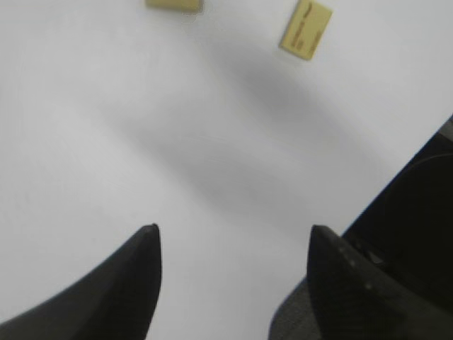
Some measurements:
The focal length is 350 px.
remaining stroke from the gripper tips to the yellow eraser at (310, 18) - 12.8 centimeters
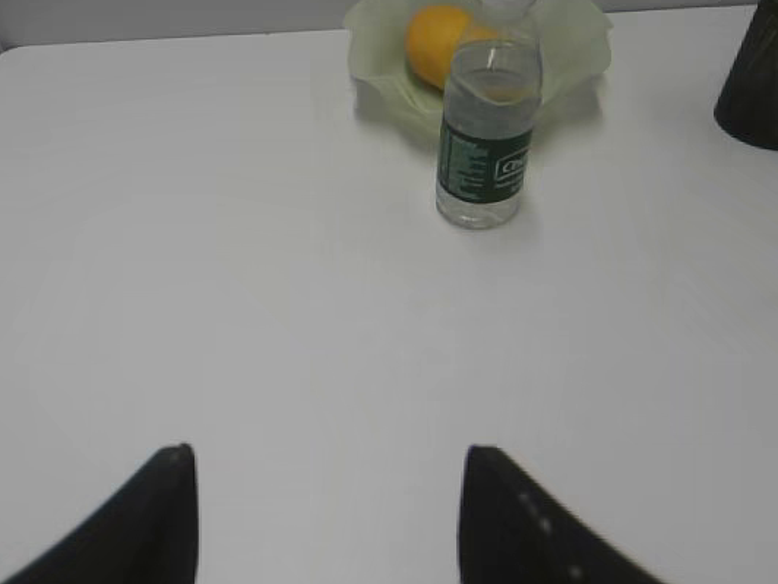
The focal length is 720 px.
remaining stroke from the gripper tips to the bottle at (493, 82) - 34.5 centimeters
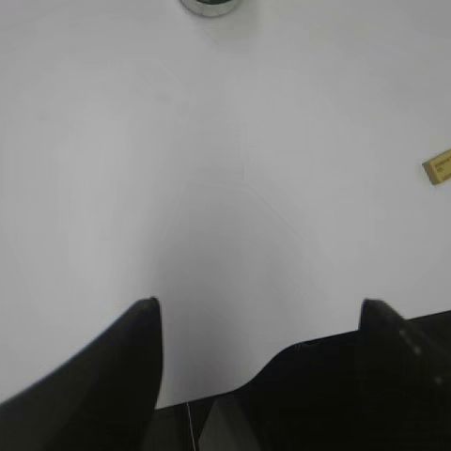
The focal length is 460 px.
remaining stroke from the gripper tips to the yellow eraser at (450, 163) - 28.5 centimeters
